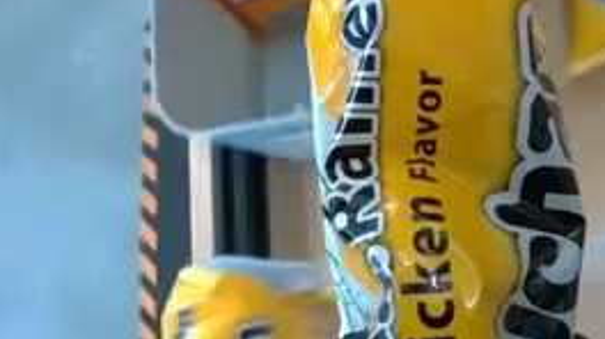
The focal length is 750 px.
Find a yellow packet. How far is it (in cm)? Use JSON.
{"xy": [452, 205], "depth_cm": 8.6}
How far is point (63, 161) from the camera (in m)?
1.528
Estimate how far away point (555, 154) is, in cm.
9.1
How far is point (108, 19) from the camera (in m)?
1.526
